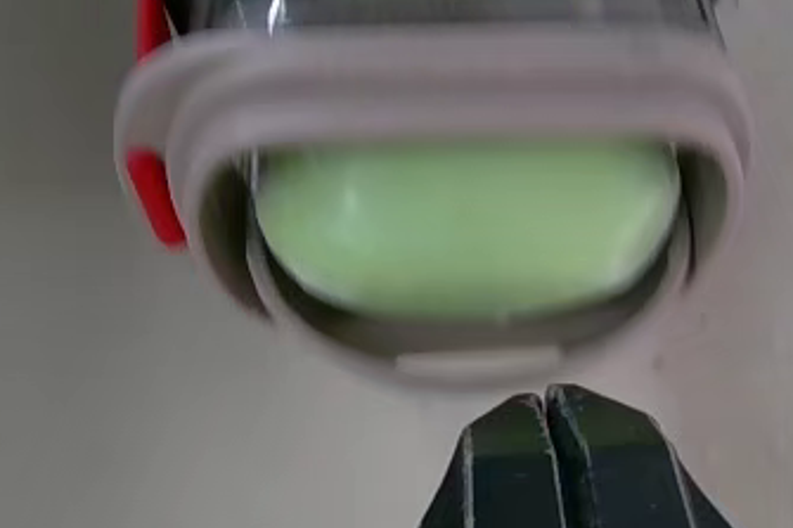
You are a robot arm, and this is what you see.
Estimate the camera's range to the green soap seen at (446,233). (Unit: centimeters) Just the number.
9.1

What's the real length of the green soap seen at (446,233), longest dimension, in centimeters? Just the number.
4.2

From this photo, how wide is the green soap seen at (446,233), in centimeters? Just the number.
1.7

